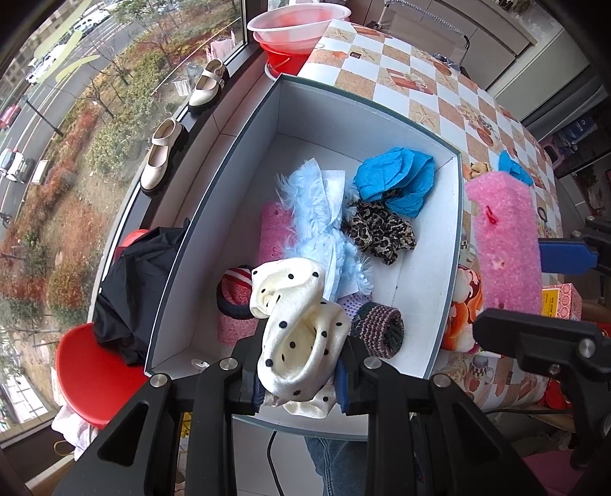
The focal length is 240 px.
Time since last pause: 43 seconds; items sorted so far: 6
Query: farther from camera: point [103, 276] or point [303, 382]? Tell me briefly.
Result: That would be point [103, 276].
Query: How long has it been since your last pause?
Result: It has been 43 seconds since my last pause.
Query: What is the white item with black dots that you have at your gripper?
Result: It is a piece of fabric, possibly a hair accessory.
Query: For the box at [455, 244] and the dotted cloth at [302, 343], how much farther from the camera is the first? Tell me briefly.
Result: Roughly 9.6 centimetres.
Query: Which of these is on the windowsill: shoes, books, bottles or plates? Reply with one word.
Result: Shoes
Query: How far would I have to move to get from point [308, 289] to the dotted cloth at [302, 343] in a straight line? Tell me briefly.
Result: Best guess: 1.9 centimetres.
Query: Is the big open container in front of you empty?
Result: No, there are several items inside it.
